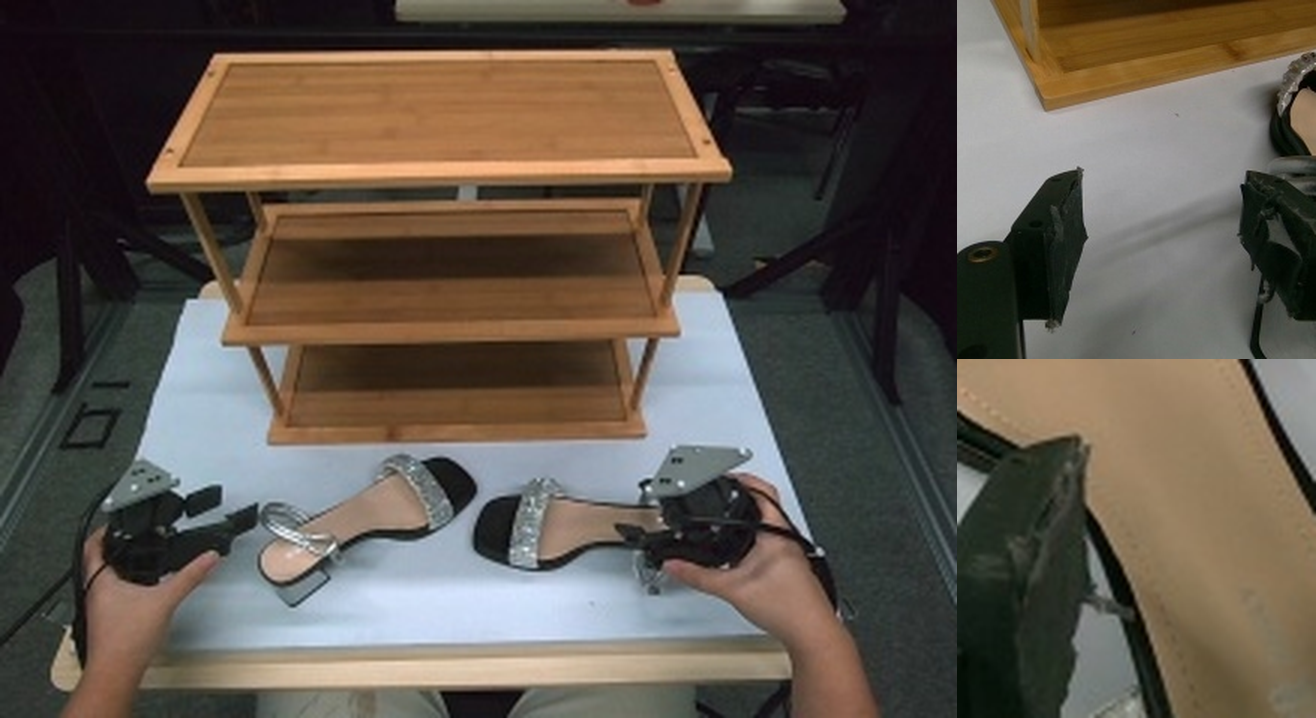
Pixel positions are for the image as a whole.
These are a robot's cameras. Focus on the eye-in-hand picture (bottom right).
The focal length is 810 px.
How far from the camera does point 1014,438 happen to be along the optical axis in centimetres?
18.0

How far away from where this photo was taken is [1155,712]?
0.142 metres

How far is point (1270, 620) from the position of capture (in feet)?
0.492

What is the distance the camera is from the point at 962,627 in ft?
0.245

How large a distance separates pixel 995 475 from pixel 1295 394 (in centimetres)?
13.7

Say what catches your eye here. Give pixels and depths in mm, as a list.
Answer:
- tan insole (1225, 542): 160 mm

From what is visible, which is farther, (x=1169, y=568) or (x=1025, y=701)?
(x=1169, y=568)

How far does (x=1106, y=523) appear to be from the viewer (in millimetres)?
163

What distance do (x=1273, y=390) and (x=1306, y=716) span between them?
0.332ft

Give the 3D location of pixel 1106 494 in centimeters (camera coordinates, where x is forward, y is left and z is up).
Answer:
(16.8, 0.6, 1.0)

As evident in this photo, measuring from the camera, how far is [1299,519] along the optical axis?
0.163m

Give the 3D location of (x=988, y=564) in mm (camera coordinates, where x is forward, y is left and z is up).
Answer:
(75, 13, -2)

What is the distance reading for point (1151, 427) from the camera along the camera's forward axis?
7.03 inches

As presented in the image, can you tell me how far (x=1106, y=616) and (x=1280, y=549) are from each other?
5.0 cm

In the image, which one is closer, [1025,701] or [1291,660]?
[1025,701]

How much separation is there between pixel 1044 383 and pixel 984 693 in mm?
121

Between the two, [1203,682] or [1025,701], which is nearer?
[1025,701]

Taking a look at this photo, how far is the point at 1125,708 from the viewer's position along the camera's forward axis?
14.7 cm
